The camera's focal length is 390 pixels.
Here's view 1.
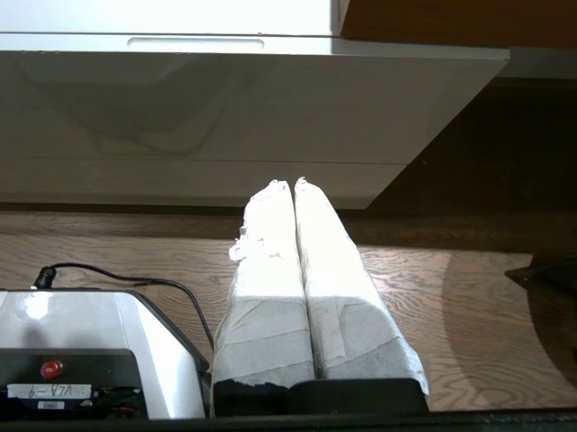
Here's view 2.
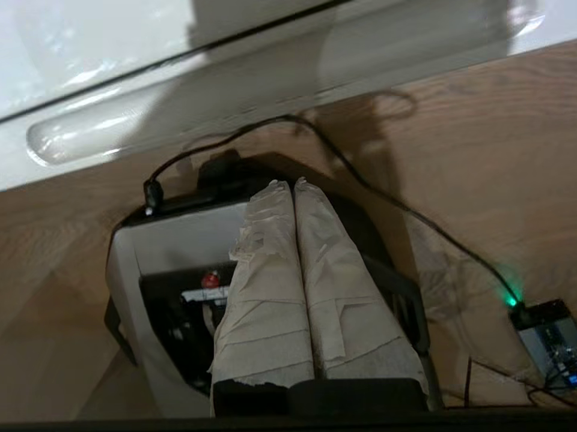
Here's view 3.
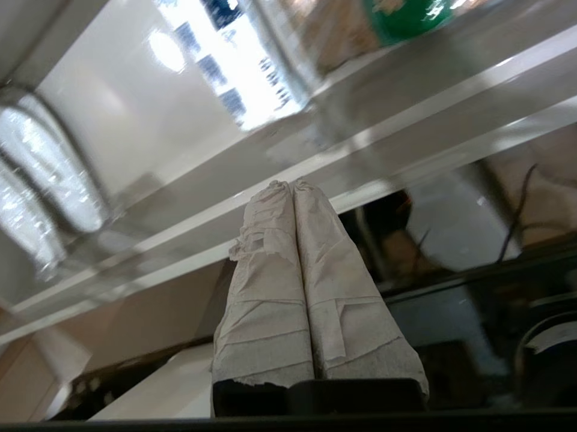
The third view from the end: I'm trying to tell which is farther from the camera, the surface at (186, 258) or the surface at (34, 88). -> The surface at (186, 258)
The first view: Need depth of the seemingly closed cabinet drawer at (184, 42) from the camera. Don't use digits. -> Three hundred forty-three millimetres
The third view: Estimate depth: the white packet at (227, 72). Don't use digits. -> Four hundred thirty-six millimetres
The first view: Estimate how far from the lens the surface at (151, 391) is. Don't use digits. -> Five hundred fifty-six millimetres
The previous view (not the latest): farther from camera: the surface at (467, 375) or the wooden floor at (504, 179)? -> The surface at (467, 375)
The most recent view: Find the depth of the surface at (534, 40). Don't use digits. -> Two hundred ninety-eight millimetres
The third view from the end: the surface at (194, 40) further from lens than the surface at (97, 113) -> No
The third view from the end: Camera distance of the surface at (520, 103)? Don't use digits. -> Nine hundred eighty-eight millimetres
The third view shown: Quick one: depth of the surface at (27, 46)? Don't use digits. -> Four hundred seventy-nine millimetres
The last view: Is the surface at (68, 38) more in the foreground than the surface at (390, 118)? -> No
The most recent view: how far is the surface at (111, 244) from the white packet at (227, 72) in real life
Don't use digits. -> Three hundred fifty-one millimetres
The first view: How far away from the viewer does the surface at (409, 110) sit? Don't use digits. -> Four hundred thirty-five millimetres
